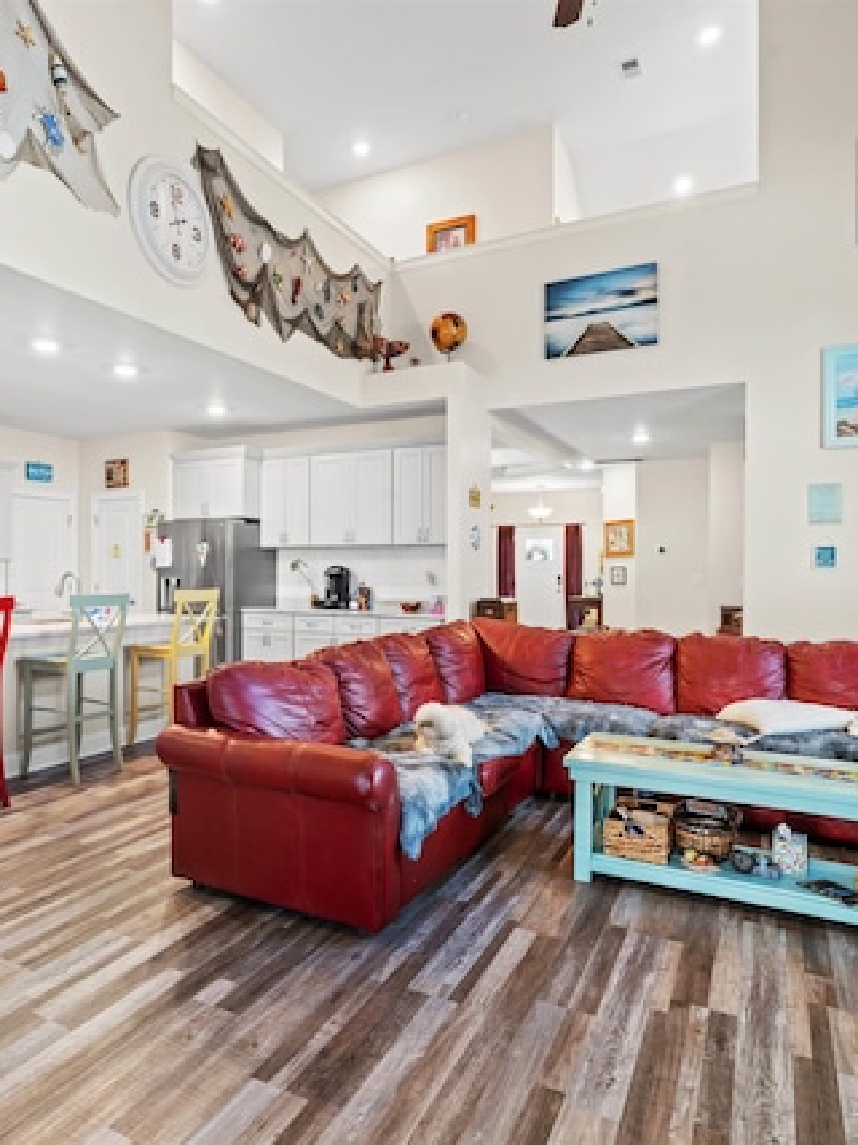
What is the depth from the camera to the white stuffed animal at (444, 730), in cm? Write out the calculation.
Edges: (414, 712), (482, 739)
Real size across the view ≈ 30.4 cm
Apparent size = √((482 - 414)² + (739 - 712)²) = 73 px
Focal length ≈ 750 px
Distance from the camera = focal length × real size / apparent size = 750 × 30.4 / 73 = 312.3 cm
